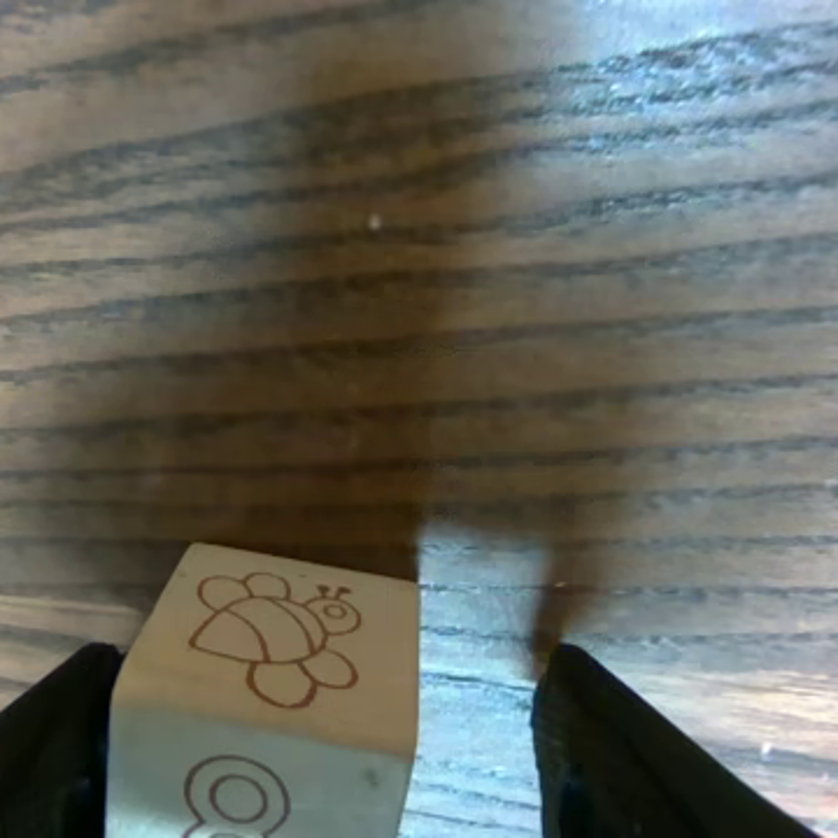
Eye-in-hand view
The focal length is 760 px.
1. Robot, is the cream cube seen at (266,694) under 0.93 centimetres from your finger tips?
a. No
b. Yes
a
